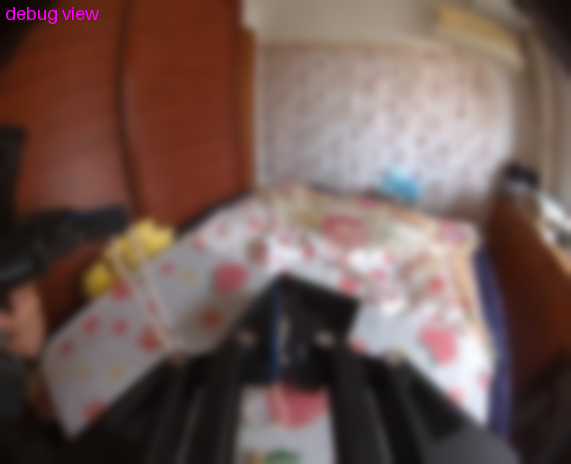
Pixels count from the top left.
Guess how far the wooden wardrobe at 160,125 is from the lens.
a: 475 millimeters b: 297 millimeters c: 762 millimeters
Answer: c: 762 millimeters
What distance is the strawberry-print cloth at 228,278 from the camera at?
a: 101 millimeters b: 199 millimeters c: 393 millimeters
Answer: c: 393 millimeters
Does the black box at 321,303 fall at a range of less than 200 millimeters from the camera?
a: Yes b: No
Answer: b: No
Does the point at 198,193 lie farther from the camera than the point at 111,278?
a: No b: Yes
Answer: b: Yes
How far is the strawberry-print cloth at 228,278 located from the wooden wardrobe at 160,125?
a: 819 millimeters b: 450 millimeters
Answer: a: 819 millimeters
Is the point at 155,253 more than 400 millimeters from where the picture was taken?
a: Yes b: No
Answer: a: Yes
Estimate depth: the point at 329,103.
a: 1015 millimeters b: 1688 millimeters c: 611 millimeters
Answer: b: 1688 millimeters
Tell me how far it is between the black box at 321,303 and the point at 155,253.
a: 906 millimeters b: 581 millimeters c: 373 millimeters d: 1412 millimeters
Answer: b: 581 millimeters
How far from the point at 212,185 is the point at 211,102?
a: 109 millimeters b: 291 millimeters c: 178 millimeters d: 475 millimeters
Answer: d: 475 millimeters
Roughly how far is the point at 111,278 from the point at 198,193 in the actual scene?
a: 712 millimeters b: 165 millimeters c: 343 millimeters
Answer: a: 712 millimeters
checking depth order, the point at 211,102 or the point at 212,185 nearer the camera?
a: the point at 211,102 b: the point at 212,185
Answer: a: the point at 211,102
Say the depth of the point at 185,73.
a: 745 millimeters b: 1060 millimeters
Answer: a: 745 millimeters
